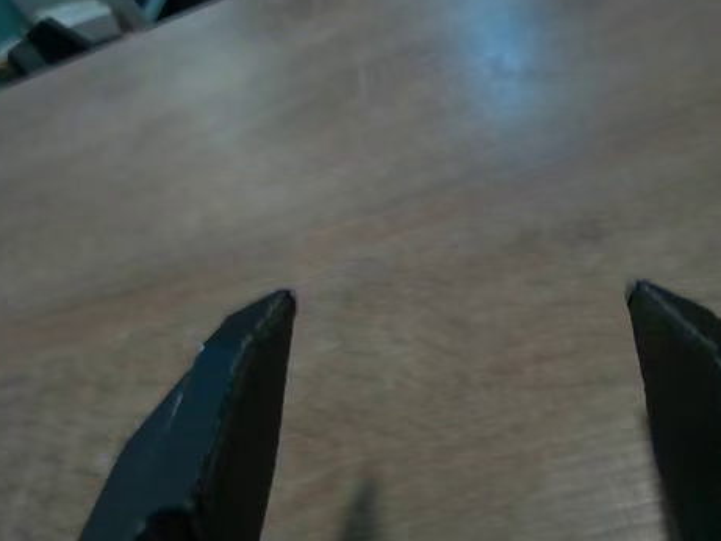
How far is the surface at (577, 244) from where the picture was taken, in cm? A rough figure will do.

17

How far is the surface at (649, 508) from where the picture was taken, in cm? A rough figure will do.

12

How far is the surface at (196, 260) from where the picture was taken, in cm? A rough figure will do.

23

